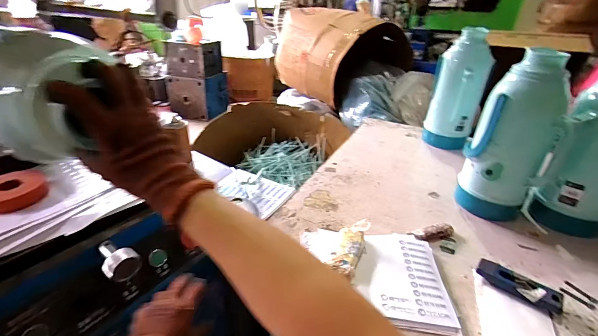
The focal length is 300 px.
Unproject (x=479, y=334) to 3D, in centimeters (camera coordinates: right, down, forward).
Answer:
(29.3, 27.1, 49.3)

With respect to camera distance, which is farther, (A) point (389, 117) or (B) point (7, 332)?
(A) point (389, 117)

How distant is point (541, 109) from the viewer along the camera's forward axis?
658 mm

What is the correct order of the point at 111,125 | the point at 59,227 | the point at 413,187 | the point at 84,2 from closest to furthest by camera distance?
the point at 111,125 < the point at 59,227 < the point at 413,187 < the point at 84,2

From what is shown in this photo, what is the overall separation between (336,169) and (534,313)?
1.890 feet

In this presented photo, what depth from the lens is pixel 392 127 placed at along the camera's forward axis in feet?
4.307

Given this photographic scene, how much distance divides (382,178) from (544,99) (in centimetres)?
42.5

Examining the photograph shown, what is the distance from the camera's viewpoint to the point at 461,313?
525 mm

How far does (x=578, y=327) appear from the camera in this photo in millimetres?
514

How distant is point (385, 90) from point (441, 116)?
1.816 feet

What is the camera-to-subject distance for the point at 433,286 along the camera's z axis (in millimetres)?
556

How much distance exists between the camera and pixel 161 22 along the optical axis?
15.80 inches

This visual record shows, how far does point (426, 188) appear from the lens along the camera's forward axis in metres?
0.880

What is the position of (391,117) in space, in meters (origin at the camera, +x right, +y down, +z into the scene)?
(0.444, -0.242, 1.460)

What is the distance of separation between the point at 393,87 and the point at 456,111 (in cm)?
60.2

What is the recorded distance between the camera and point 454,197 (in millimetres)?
847

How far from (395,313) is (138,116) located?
47.9 cm

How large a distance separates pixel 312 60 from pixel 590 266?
1.410m

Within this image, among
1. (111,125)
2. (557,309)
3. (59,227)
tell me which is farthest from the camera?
(557,309)

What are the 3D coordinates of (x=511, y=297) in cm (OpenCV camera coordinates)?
(38.6, 23.5, 55.1)

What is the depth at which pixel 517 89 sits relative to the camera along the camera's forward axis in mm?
680

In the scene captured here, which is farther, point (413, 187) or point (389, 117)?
point (389, 117)

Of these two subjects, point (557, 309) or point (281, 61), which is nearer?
point (557, 309)
